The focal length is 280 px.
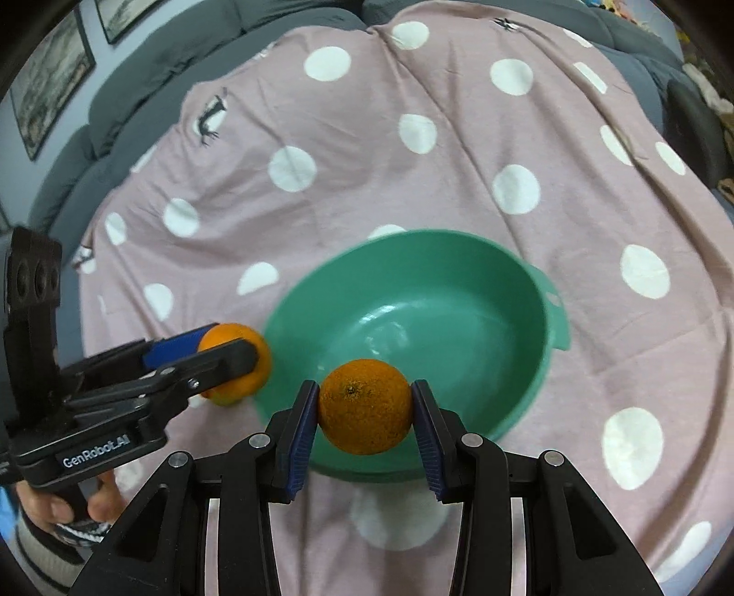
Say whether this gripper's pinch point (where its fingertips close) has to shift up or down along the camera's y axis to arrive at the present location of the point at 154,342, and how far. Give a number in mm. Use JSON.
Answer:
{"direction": "up", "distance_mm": 18}

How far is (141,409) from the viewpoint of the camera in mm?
70

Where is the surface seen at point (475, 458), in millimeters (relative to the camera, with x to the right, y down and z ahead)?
(31, 41, 67)

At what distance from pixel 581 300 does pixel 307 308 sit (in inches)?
10.68

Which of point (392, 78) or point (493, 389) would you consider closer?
point (493, 389)

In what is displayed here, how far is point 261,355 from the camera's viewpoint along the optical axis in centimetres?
14.8

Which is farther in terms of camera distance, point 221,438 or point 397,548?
point 221,438

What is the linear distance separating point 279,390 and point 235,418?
115mm

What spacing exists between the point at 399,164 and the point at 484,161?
126 mm

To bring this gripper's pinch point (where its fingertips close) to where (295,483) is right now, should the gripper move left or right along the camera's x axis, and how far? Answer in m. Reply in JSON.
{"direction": "left", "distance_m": 0.021}

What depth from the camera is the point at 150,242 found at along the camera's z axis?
389 mm

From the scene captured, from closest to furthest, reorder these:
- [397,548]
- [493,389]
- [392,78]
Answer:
[397,548], [493,389], [392,78]

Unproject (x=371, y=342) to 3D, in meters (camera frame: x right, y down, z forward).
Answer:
(0.005, 0.027, 0.269)

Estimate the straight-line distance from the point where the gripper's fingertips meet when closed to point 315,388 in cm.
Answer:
2.8

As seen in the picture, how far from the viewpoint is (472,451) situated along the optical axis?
0.071 metres

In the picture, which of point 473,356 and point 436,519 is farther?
point 473,356

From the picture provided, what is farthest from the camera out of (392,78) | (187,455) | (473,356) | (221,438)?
(392,78)

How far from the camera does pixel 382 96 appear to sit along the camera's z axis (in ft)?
1.064

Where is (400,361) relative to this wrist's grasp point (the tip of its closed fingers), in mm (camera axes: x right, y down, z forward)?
(30, 6, 117)

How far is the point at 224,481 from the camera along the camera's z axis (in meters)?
0.057

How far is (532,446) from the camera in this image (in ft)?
0.515

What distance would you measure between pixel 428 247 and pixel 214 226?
0.331 meters

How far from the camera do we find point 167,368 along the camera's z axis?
0.099 metres

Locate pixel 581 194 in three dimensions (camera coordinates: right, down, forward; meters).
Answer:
(0.261, -0.144, 0.244)

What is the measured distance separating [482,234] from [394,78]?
0.288 m

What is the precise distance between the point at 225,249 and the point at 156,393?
37.2 cm

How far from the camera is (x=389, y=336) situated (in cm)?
26.8
